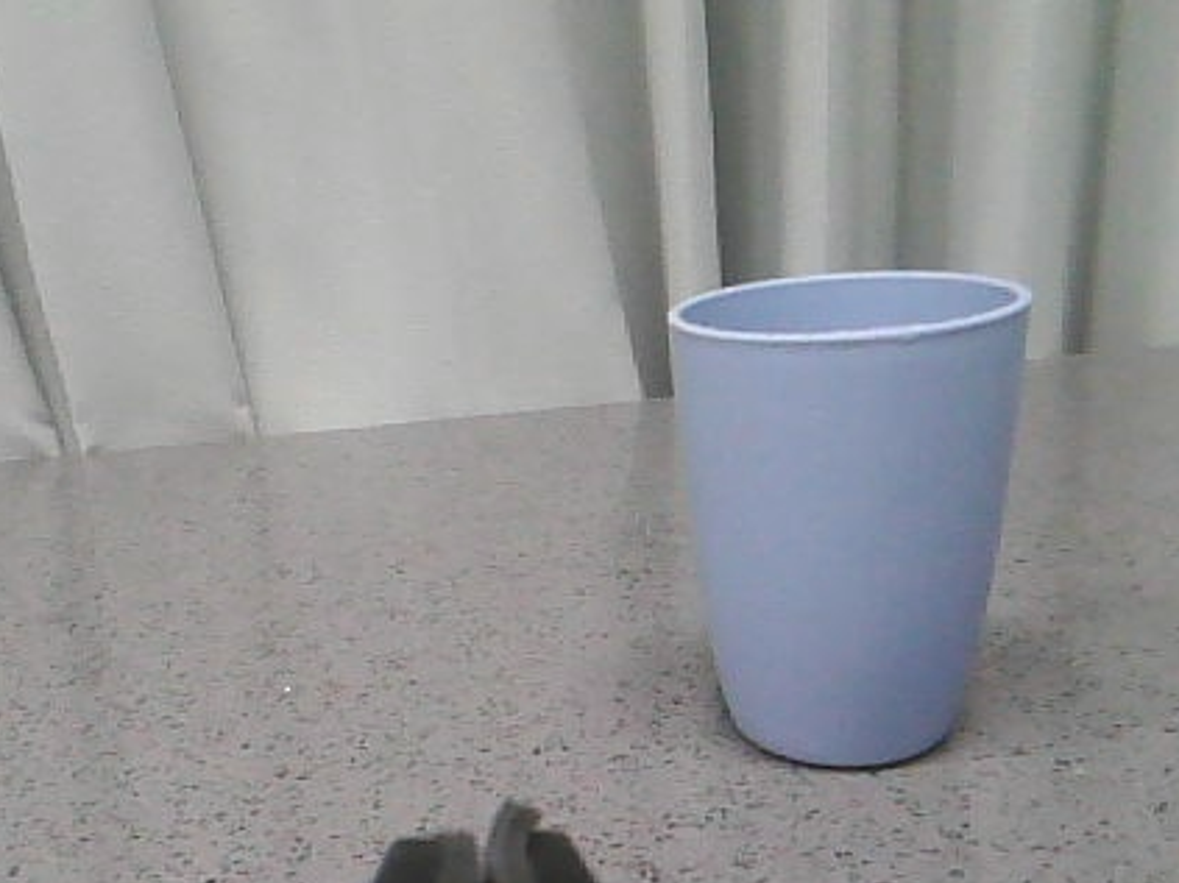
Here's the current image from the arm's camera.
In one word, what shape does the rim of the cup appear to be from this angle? Oval
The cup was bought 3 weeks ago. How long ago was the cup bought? 3 weeks ago
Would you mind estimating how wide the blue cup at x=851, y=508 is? 6.6 cm
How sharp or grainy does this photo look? It looks somewhat soft and grainy, with little fine detail.
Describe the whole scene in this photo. A plain light blue cup stands upright on a speckled grey surface, right of centre. Pale, folded fabric hangs behind it. The dark tips of a gripper poke in at the bottom edge.
